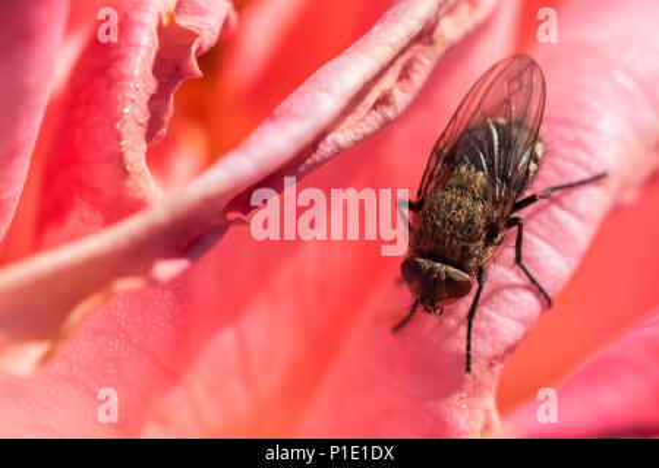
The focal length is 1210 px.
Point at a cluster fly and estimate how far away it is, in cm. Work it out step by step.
Location: (478, 190)
Edge pixels: (399, 328), (525, 56)
Span in pixels = √((525 − 399)² + (328 − 56)²) = 300 px
Real span ≈ 1.0 cm
Depth = focal length × real span / span in pixels = 1210 × 1.0 / 300 = 4.0 cm
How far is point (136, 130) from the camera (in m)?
0.033
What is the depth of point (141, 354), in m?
0.035
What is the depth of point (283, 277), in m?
0.040
